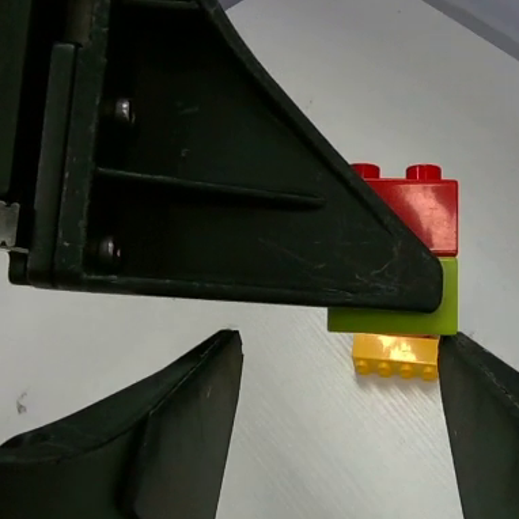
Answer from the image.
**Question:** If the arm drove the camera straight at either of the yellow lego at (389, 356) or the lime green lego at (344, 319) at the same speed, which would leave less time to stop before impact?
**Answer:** The lime green lego

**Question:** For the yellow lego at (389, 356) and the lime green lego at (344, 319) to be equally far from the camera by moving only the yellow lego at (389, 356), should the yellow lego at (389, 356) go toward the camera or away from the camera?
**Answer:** Toward the camera

